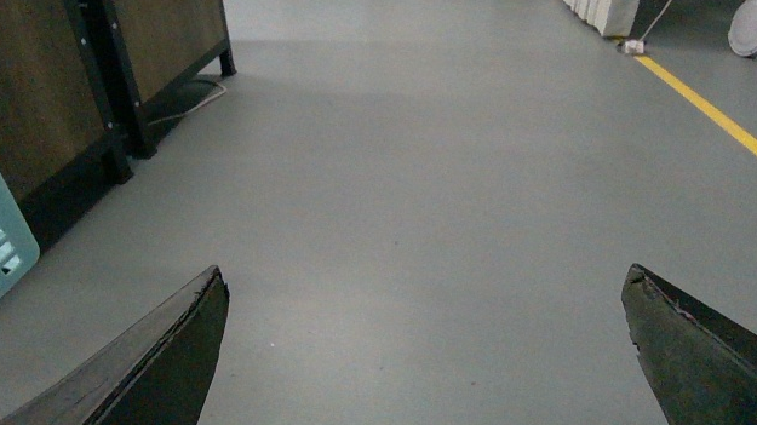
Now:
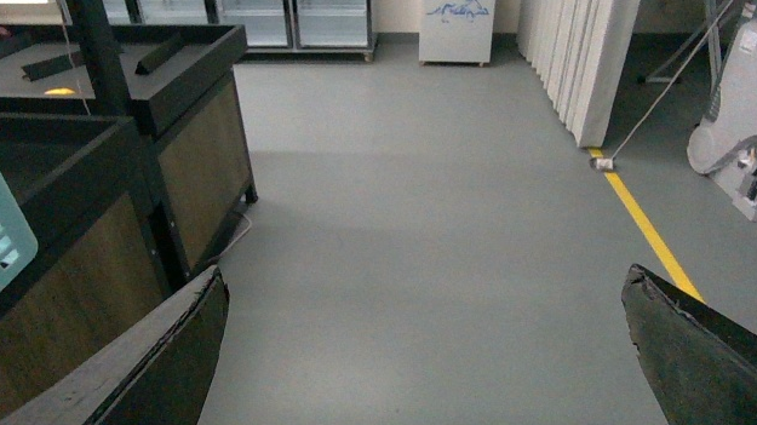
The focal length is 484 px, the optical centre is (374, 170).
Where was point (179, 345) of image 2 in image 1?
on the gripper
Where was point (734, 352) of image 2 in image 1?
on the gripper
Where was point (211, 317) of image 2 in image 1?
on the gripper
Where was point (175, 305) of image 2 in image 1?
on the gripper
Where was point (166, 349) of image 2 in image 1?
on the gripper
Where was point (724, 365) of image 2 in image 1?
on the gripper
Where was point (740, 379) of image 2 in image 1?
on the gripper
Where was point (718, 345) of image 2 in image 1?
on the gripper
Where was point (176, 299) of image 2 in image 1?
on the gripper
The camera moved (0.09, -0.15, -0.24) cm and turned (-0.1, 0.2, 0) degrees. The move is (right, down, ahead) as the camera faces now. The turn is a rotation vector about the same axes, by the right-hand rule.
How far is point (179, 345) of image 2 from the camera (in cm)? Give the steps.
In image 1: it moves with the camera, so can't triangulate
Estimated depth ≈ 8.0 cm
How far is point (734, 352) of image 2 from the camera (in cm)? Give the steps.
In image 1: it moves with the camera, so can't triangulate
Estimated depth ≈ 7.3 cm
